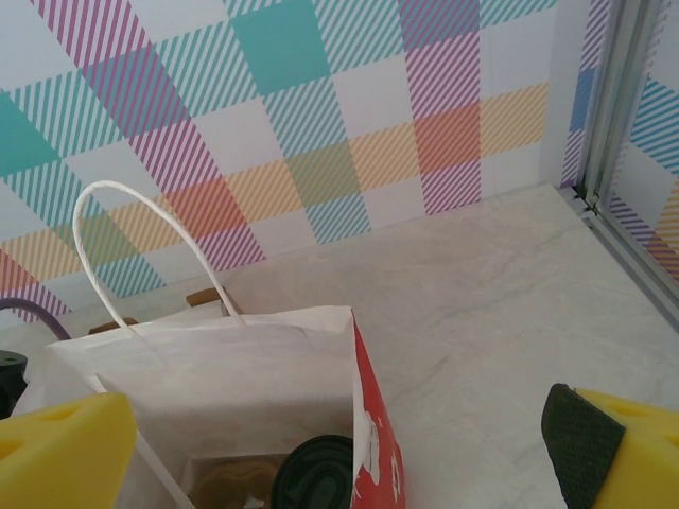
pre-approach fingertip alignment for the black lid at <314, 477>: left by 1.7 centimetres, down by 21.2 centimetres
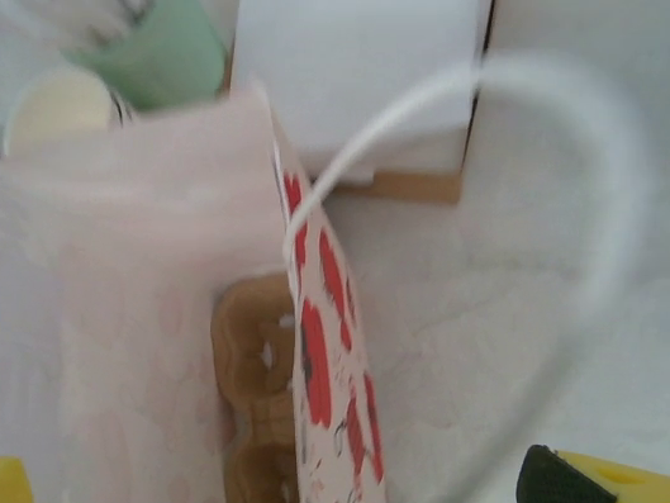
pre-approach fingertip alignment for the pale green cup: left by 7.8 centimetres, up by 6.4 centimetres
